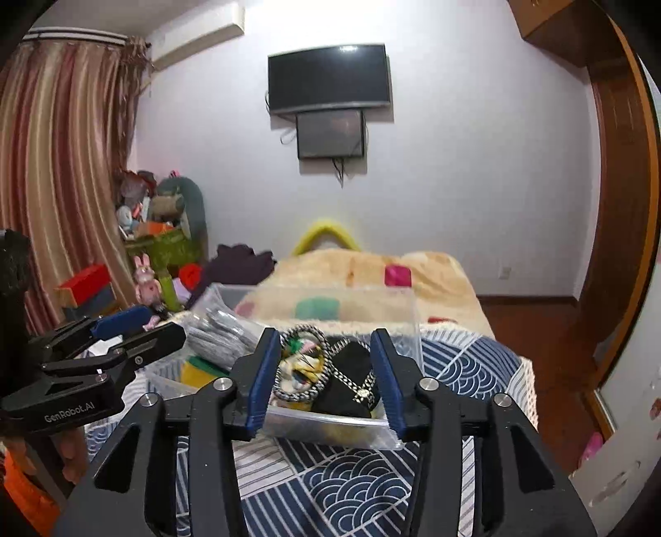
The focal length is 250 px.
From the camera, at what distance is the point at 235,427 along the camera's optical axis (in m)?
0.06

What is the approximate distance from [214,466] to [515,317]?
6.542 feet

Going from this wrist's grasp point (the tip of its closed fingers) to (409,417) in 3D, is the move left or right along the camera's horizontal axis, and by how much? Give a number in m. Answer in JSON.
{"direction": "right", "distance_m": 0.025}

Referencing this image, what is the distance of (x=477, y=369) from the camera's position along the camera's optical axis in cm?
22.7

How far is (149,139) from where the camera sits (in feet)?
5.04

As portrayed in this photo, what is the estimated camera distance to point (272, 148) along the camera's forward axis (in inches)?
57.67

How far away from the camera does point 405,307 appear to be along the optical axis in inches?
10.96

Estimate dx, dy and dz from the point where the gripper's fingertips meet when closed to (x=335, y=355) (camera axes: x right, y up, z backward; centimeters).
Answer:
(0.9, -3.1, -7.9)

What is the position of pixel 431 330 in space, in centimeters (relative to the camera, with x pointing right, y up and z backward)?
(14.1, -7.3, -31.0)

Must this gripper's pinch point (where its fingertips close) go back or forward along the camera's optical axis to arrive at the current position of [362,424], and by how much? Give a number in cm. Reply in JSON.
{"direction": "forward", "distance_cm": 2.2}

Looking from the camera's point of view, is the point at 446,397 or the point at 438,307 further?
the point at 438,307

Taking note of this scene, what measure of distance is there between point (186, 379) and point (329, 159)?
4.864 feet

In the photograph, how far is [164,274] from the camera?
3.288ft

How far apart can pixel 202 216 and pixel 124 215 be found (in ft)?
2.21

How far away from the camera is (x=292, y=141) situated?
56.16 inches

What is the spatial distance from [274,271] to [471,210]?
4.167ft

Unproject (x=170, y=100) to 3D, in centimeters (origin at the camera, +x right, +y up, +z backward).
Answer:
(-119.3, 135.6, -138.5)

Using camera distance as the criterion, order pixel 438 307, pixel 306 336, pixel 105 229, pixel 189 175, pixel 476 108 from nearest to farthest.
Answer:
pixel 306 336 → pixel 438 307 → pixel 476 108 → pixel 105 229 → pixel 189 175

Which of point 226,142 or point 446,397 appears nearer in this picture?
point 446,397

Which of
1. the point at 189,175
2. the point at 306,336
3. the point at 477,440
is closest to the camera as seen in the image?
the point at 477,440

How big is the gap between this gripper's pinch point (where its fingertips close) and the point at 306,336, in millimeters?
82

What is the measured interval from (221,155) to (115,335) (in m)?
1.71

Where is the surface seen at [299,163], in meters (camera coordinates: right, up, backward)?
(-0.150, 0.687, -1.482)

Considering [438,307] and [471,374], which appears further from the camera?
[438,307]

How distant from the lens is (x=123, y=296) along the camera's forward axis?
1414 mm

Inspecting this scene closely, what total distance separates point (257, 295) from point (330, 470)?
0.22 meters

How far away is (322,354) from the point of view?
7.76 inches
